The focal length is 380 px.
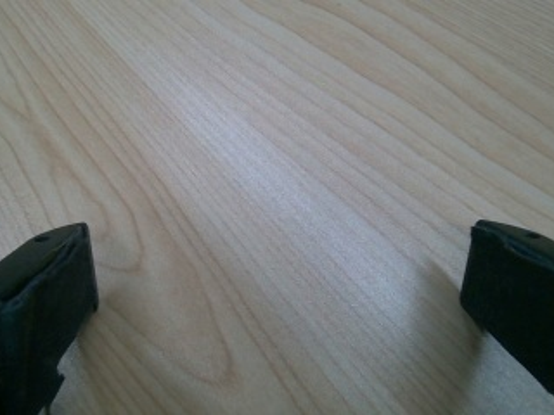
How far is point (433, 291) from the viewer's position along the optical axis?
100 millimetres

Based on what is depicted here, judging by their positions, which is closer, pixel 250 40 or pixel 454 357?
pixel 454 357

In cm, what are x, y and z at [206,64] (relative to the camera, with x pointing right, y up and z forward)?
(-2.5, 5.1, 13.1)

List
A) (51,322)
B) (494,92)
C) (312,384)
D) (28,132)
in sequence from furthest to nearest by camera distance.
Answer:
1. (494,92)
2. (28,132)
3. (312,384)
4. (51,322)

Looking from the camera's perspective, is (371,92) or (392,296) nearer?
(392,296)

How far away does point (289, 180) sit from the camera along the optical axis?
0.367 ft

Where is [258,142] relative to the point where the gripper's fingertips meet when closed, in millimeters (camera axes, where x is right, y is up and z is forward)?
(-4, 27, 5)

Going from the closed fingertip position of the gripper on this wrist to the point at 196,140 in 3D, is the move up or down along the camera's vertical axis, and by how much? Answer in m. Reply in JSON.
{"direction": "up", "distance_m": 0.027}

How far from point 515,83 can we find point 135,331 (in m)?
0.146

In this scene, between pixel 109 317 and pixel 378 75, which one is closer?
pixel 109 317

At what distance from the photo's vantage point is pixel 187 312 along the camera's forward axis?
0.092 m

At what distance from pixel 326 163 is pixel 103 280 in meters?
0.071

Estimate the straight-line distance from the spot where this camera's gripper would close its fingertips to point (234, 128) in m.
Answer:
0.034

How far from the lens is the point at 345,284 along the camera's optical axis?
0.099 m

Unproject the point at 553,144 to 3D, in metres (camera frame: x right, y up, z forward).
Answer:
(0.086, 0.020, 0.126)

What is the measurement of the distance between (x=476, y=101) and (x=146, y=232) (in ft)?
0.379

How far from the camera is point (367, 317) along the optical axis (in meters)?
0.096

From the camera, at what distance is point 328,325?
94 mm

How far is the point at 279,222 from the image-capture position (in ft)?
0.346

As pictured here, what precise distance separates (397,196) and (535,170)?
45mm

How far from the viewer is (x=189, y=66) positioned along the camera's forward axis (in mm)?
130

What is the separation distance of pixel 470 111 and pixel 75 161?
0.419 feet

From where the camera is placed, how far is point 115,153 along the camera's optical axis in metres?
0.112

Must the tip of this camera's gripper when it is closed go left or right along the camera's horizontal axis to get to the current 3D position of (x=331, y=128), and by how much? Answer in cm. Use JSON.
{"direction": "right", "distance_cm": 1.8}

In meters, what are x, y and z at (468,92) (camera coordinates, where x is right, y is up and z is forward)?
(0.065, 0.039, 0.134)

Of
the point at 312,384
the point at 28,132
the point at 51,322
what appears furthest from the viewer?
the point at 28,132

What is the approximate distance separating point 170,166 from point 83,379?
60 millimetres
